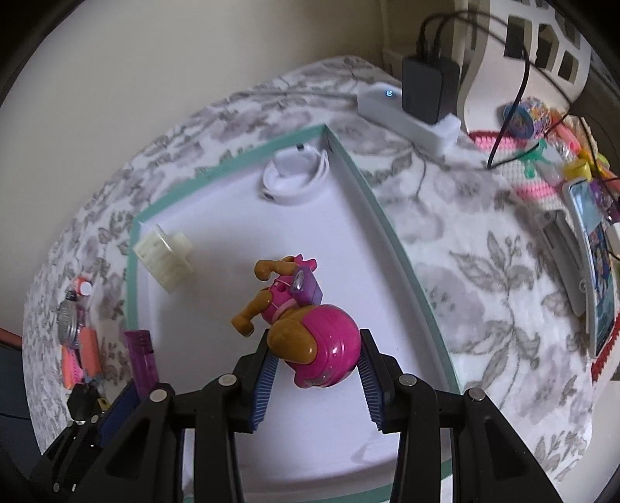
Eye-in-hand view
The lighter at 142,360 sits 11.0 cm from the camera.
Pixel 215,350 is at a depth of 16.9 cm.
From the lens, pixel 500,213 is about 16.4 cm away.
Measured from the camera, pixel 197,206 is 22.3 cm away.
